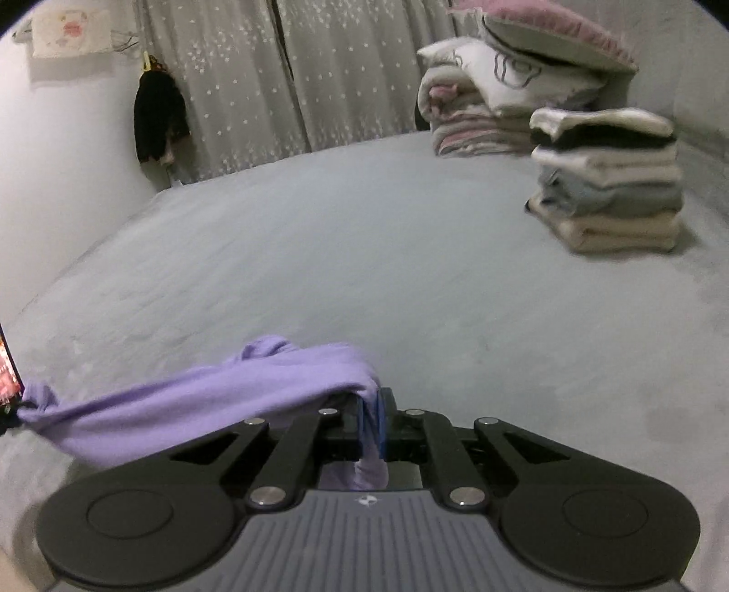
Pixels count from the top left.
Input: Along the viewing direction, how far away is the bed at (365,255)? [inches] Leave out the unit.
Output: 18.2
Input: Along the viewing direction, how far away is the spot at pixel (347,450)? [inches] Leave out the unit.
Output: 3.5
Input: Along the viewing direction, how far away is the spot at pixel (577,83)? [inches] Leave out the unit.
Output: 24.2
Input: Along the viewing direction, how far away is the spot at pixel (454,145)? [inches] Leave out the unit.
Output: 34.8
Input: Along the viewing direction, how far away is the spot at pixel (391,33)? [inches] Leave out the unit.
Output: 71.5
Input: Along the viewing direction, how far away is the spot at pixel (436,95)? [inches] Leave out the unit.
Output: 32.7
